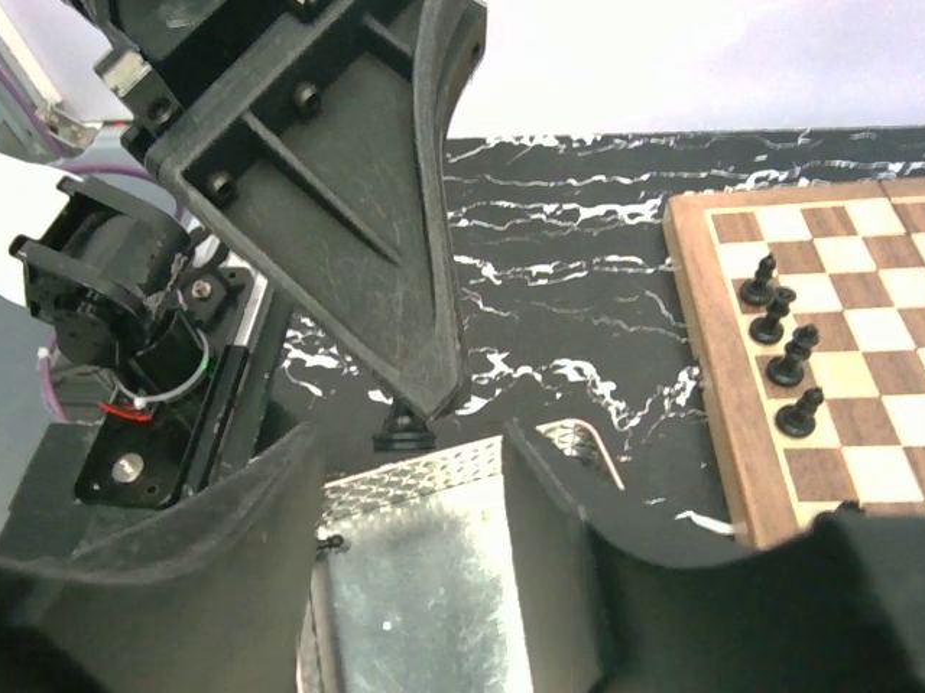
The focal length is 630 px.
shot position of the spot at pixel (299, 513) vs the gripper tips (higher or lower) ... lower
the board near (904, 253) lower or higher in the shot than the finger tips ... higher
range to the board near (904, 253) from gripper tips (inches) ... 16.0
